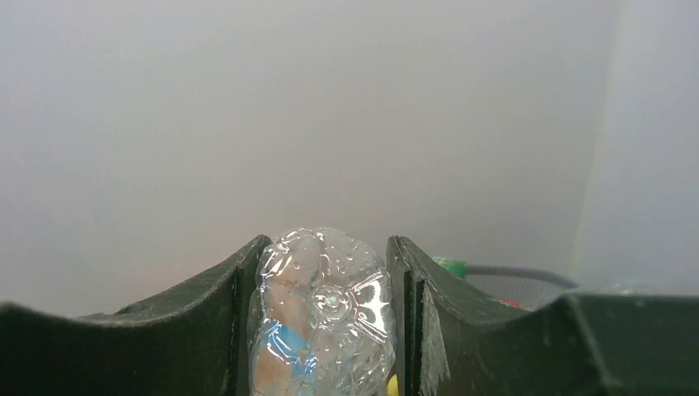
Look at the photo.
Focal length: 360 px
Range to pixel column 352, row 170?
(A) 2113 mm
(B) 282 mm
(C) 1080 mm
(D) 552 mm
D
Range to pixel column 24, row 47?
(A) 4784 mm
(B) 996 mm
(C) 2183 mm
(D) 455 mm
D
Range to pixel column 495, row 124?
(A) 977 mm
(B) 3387 mm
(C) 1819 mm
(D) 525 mm
D
Range to pixel column 509, row 208?
(A) 590 mm
(B) 322 mm
A
Range to pixel column 495, row 285?
(A) 490 mm
(B) 126 mm
(C) 966 mm
(D) 248 mm
A
Range to pixel column 650, row 37?
(A) 258 mm
(B) 405 mm
(C) 637 mm
B
How much is the distance from pixel column 650, row 37 to pixel column 352, row 170?
(A) 693 mm
(B) 397 mm
B
